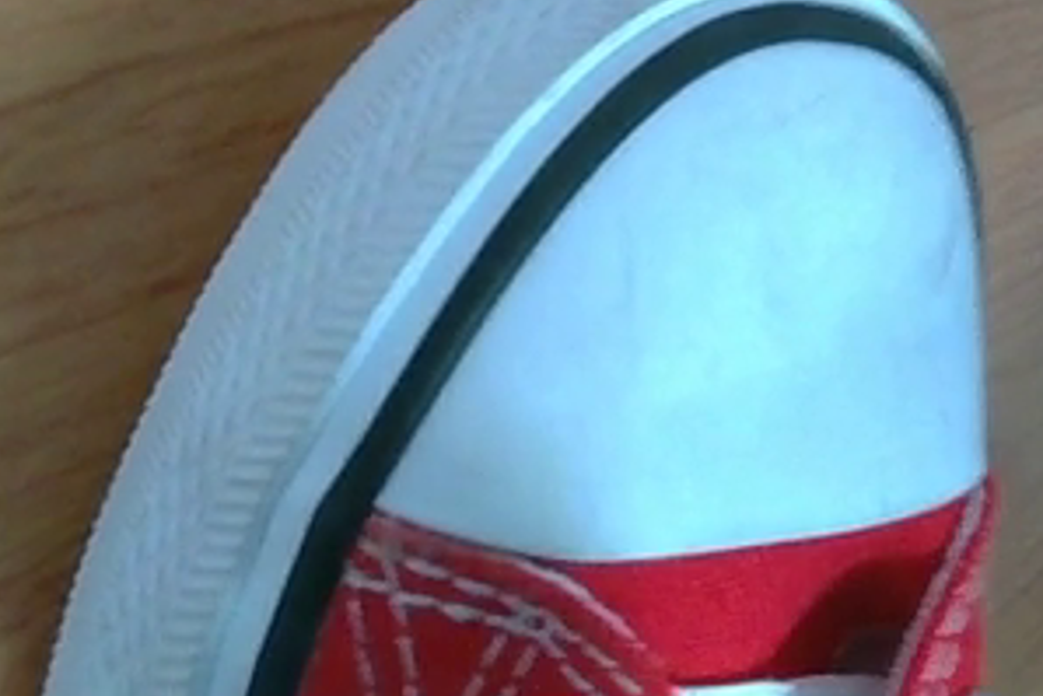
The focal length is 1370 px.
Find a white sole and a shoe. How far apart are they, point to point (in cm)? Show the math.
White sole: pixel (337, 274), depth ≈ 9.8 cm
Shoe: pixel (568, 396), depth ≈ 10.0 cm
Gap across the image ≈ 1.9 cm
Depth gap = 10.0 - 9.8 = 0.2 cm
Total distance = sqrt(gap across the image^2 + depth gap^2) = sqrt(1.9^2 + 0.2^2) = 1.9 cm
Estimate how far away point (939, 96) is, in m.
0.12
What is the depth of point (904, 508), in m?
0.12
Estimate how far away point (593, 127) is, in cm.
9.9
